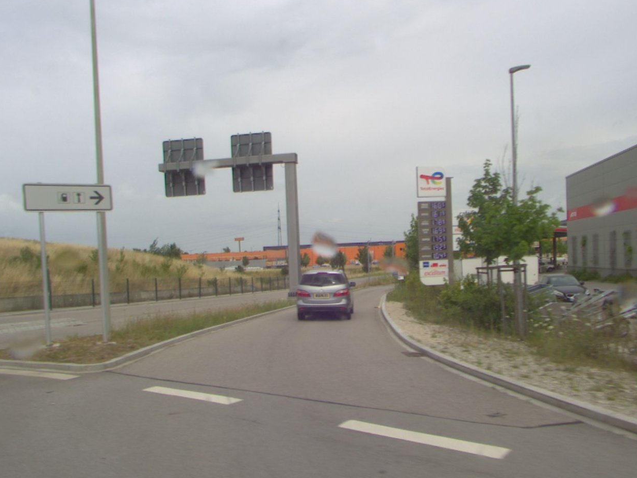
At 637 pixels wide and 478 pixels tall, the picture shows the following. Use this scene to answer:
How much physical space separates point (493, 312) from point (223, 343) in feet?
29.4

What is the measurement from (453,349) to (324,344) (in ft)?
8.79

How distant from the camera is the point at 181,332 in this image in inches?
473

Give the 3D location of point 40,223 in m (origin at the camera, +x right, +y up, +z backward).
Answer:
(-5.26, 0.27, -9.71)

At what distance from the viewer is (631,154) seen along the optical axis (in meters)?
35.1

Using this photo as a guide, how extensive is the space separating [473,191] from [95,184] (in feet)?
39.8

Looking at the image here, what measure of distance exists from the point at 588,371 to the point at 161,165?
25093 mm

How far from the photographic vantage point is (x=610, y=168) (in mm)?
38382

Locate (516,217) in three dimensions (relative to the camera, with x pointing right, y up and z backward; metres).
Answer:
(5.03, 0.50, -12.82)

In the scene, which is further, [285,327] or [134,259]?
[134,259]

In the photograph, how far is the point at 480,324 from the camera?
631 inches

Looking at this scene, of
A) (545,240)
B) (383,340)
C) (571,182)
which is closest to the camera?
(383,340)

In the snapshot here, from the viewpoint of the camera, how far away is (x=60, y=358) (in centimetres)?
854

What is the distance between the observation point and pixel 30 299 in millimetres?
26886

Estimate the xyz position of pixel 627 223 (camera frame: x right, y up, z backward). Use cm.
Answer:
(2197, 109, -3571)

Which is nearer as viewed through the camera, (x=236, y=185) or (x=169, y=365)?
(x=169, y=365)

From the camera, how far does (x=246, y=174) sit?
2790cm

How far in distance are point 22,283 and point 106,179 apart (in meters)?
26.5

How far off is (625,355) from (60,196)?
10.4 meters

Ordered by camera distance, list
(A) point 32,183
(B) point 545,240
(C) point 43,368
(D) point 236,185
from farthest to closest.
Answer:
(D) point 236,185 → (B) point 545,240 → (A) point 32,183 → (C) point 43,368

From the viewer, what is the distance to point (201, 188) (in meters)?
28.4

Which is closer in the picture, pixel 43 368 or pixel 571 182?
pixel 43 368

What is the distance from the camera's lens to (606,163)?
3907cm
